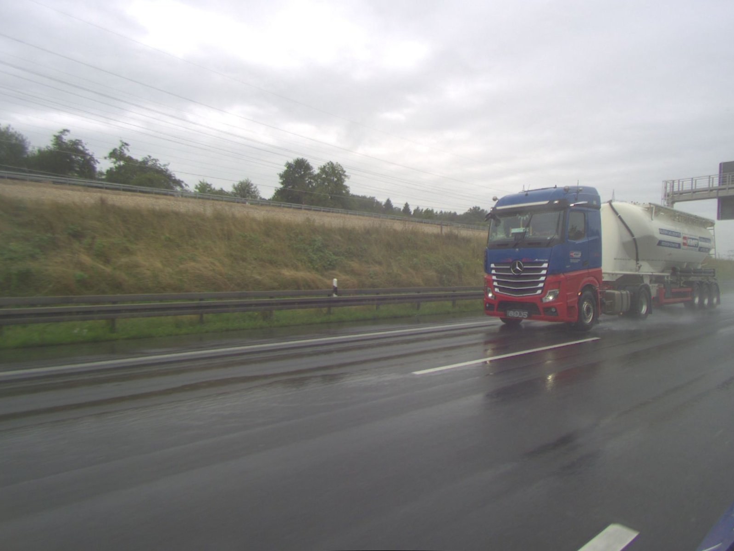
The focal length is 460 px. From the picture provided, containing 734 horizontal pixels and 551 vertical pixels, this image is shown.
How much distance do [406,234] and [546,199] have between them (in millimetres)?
15199

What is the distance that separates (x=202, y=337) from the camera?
12038 millimetres

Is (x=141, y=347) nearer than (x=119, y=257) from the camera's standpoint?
Yes

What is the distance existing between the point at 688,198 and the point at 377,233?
99.5 ft

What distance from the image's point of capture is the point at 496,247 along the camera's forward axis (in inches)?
500

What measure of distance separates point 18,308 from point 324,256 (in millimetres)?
11604

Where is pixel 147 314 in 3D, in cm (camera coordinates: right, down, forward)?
(-518, 90, 1103)

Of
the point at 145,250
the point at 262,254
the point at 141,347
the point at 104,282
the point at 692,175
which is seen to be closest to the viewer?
the point at 141,347

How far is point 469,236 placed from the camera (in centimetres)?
3061

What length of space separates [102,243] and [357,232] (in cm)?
1287

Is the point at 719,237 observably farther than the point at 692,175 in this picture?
No

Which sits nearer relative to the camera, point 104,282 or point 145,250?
point 104,282

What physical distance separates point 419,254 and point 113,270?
48.6ft

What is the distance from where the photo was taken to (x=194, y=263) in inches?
620

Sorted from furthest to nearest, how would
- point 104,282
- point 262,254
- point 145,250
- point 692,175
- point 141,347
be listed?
1. point 692,175
2. point 262,254
3. point 145,250
4. point 104,282
5. point 141,347

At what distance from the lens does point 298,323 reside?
43.3ft

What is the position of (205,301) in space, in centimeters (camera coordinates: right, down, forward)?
(-503, 78, 1447)

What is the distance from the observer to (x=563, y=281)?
11069 mm

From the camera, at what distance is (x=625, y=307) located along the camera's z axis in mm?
13284

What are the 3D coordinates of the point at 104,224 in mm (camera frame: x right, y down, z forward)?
(-9379, -1771, 16783)

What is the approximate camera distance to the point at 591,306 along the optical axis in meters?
11.5

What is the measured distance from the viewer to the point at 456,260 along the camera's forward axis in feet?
82.2

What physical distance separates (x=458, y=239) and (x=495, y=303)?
1770 centimetres
